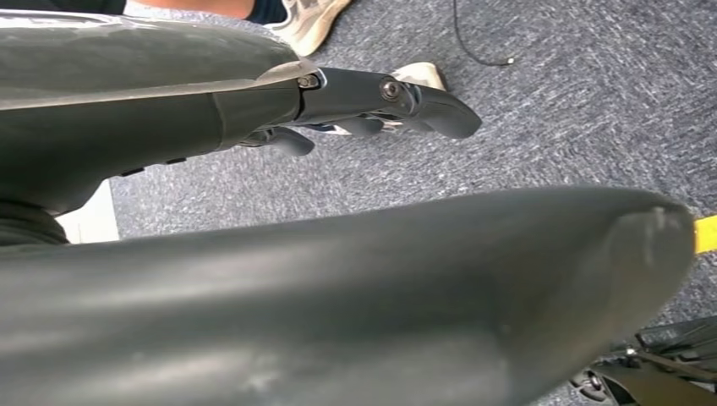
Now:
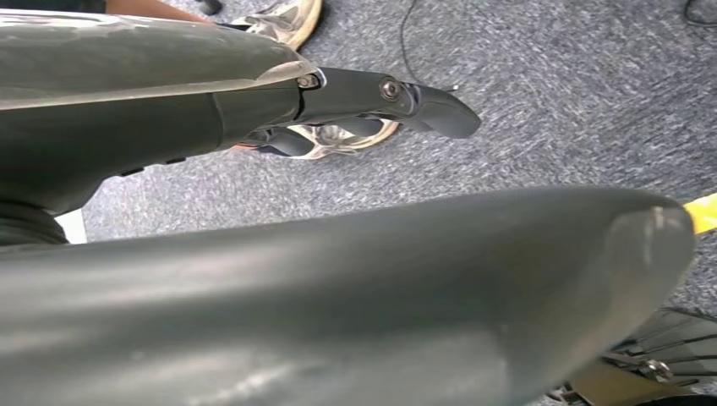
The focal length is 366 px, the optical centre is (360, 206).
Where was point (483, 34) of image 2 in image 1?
[547, 1]
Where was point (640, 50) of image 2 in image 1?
out of view
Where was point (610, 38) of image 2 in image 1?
[704, 6]
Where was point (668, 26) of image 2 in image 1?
out of view
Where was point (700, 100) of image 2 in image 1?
out of view
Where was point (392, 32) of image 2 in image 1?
out of view
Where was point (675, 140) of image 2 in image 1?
out of view
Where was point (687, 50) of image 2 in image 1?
out of view
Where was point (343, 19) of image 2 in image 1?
out of view
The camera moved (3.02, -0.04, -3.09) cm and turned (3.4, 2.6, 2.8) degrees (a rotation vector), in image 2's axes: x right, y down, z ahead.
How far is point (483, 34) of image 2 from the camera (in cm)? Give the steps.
Match in image 1: (547, 1)
Lens distortion: small
Corrected for the turn = (547, 1) rotated by (-3.4, -2.6, -2.8) degrees = (512, 25)
Disparity in x = 512 - 483 = 29 px
Pixels from centre = 512 - 360 = 152 px
Depth = (focal length × move right - pixels from centre × move ahead) / disparity = (366 × 3.02 - 152 × (-3.09)) / 29 = (1105.32 - (-469.68)) / 29 = 1575 / 29 = 54.3 cm
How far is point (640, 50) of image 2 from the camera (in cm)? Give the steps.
Match in image 1: out of view, so can't triangulate
Depth by eye ≈ 45.3 cm
